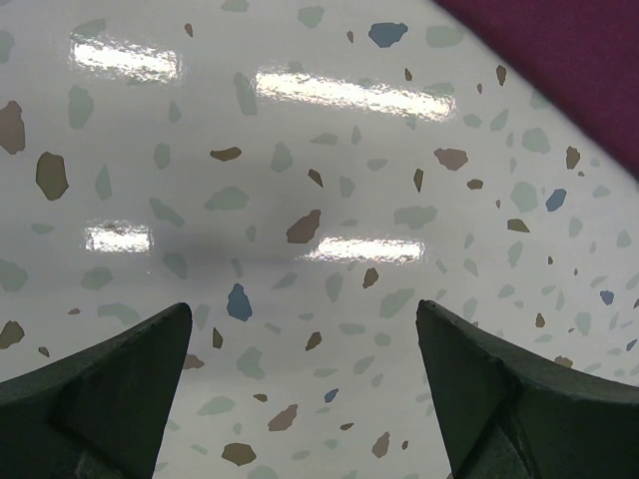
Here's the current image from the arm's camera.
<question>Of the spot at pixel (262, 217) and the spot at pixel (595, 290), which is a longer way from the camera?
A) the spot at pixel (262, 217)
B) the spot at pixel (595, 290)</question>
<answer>B) the spot at pixel (595, 290)</answer>
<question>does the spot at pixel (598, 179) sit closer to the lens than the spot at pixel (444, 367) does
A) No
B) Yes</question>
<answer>A) No</answer>
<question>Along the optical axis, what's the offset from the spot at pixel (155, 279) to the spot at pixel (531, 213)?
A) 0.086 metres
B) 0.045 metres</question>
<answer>B) 0.045 metres</answer>
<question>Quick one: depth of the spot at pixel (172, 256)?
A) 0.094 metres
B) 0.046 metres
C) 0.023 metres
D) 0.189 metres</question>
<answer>D) 0.189 metres</answer>
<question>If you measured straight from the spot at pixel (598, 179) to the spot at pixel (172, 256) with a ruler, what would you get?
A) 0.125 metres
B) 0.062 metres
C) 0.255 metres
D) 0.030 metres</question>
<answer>C) 0.255 metres</answer>
